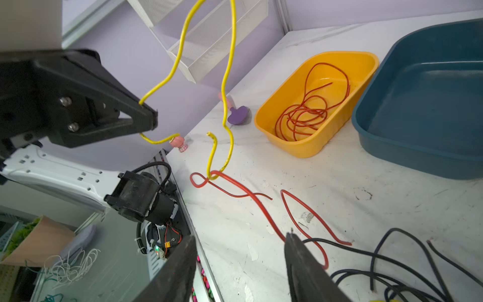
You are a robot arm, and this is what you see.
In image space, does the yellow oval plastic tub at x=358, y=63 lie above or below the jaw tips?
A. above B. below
A.
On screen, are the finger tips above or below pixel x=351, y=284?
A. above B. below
A.
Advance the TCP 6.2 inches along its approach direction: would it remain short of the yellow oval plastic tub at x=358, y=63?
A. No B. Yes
B.
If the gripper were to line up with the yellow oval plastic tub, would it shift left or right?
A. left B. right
B.
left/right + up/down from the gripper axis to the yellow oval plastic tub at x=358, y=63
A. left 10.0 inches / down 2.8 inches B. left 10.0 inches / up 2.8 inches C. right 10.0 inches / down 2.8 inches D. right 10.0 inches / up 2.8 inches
D.
